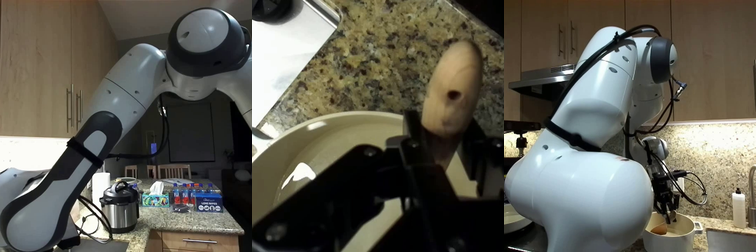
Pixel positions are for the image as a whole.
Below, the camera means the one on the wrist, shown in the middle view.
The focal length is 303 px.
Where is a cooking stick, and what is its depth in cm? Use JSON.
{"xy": [450, 108], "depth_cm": 13.6}
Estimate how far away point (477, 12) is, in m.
1.152
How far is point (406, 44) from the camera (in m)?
0.336
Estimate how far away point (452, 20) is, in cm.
33.1
